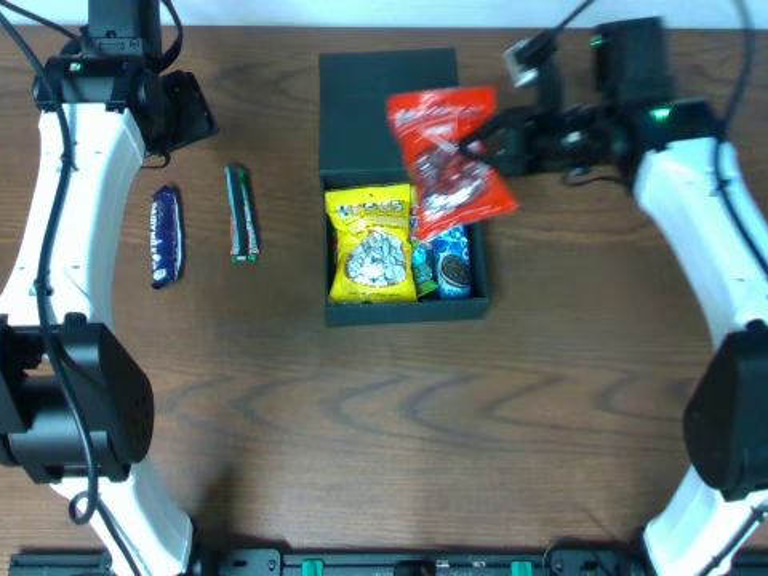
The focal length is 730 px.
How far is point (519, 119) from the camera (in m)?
0.689
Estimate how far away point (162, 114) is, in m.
0.602
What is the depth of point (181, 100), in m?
0.729
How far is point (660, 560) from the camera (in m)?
0.662
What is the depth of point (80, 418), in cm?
46.6
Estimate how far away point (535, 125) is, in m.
0.700
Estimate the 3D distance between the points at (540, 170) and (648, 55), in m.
0.145
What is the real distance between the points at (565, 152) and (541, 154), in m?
0.025
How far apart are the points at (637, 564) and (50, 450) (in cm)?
53.0
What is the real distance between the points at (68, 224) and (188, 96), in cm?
28.8
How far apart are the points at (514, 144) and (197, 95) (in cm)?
32.7
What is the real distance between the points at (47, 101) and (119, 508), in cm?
30.8
